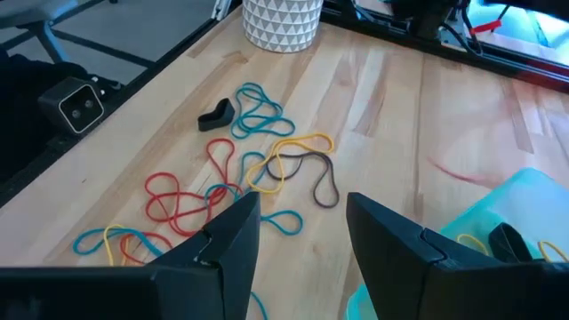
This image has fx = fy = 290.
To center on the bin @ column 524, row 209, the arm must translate right.
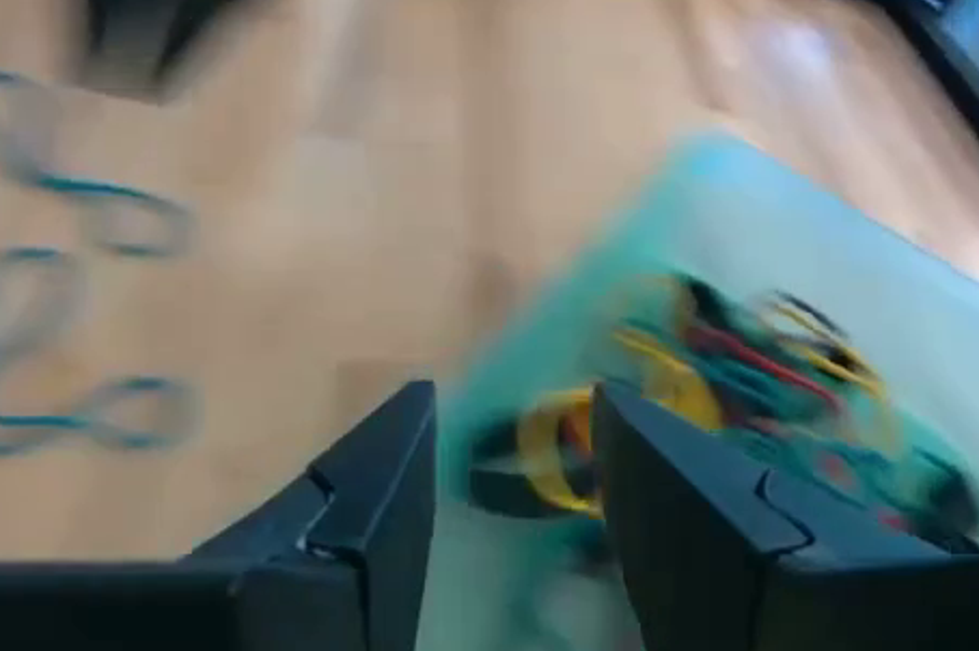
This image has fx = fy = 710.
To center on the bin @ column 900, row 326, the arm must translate right.
